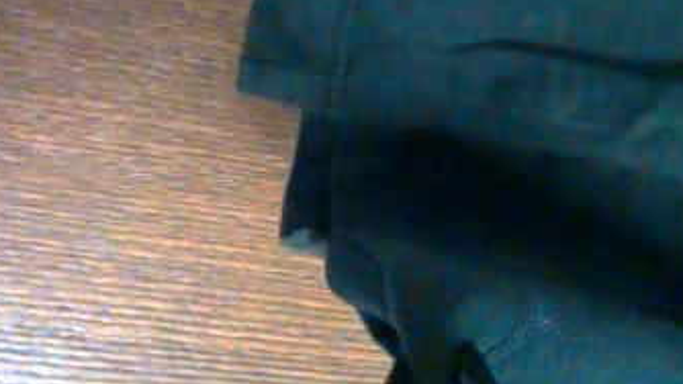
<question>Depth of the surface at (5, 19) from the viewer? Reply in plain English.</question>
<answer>Close to 6.6 in.</answer>
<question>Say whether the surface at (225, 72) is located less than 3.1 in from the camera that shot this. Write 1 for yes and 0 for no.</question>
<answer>0</answer>
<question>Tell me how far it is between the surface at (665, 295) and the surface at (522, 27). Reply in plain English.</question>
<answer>~3.1 in</answer>
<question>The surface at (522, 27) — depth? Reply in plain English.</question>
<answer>Maybe 6.2 in.</answer>
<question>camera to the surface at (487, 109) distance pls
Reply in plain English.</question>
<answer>Its depth is about 6.4 in.</answer>
